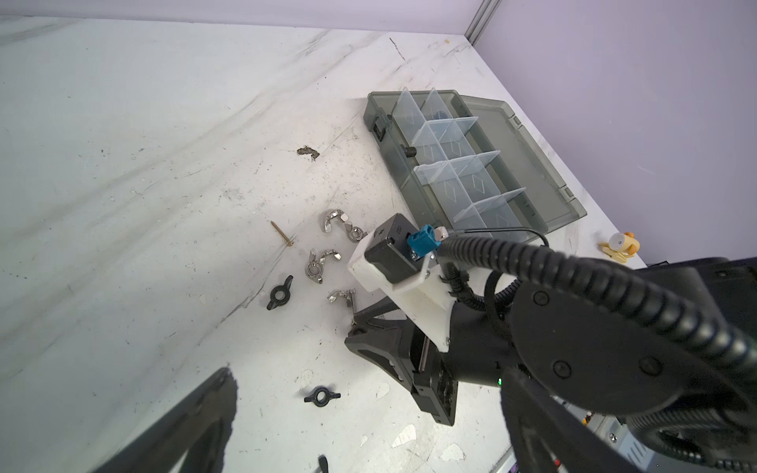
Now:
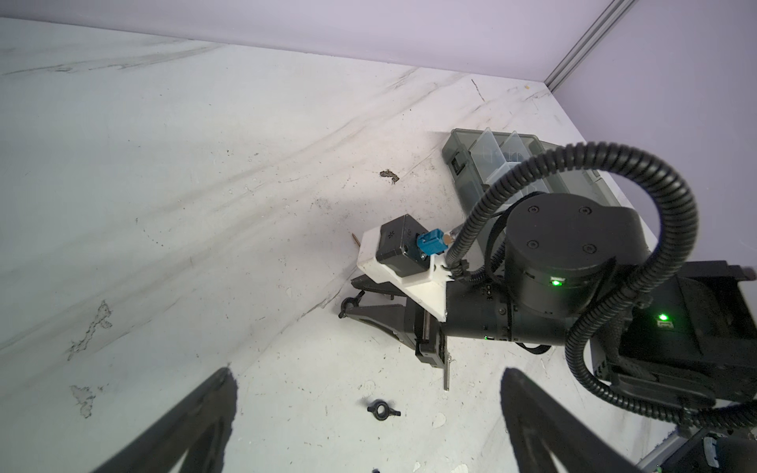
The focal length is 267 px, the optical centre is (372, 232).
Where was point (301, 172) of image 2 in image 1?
[202, 163]
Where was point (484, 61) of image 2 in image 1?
[400, 17]
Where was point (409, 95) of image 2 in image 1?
[322, 61]
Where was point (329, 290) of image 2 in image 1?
[250, 287]
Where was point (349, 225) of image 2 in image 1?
[266, 213]
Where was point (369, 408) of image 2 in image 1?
[307, 398]
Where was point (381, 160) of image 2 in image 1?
[296, 137]
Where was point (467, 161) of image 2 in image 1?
[386, 126]
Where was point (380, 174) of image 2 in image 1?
[297, 152]
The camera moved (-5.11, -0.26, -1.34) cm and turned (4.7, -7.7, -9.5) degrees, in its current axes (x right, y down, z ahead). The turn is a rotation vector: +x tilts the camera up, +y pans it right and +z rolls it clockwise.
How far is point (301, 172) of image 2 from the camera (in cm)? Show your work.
Same point in image 1: (202, 163)
Lens distortion: small
With the camera's turn undone = (202, 163) rotated by (-4.7, 7.7, 9.5) degrees = (262, 168)
Disparity in x = 262 − 301 = -39 px
Pixels from centre = 262 − 372 = -110 px
Depth = (focal length × move right − pixels from centre × move ahead) ÷ disparity = (267 × (-5.11) − (-110) × (-1.34)) ÷ (-39) = (-1364.37 − 147.4) ÷ (-39) = -1511.77 ÷ (-39) = 38.8 cm
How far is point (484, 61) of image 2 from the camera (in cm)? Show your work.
Same point in image 1: (400, 17)
Lens distortion: small, but non-square pixels can throw off triangulation
Depth by eye ≈ 66.4 cm
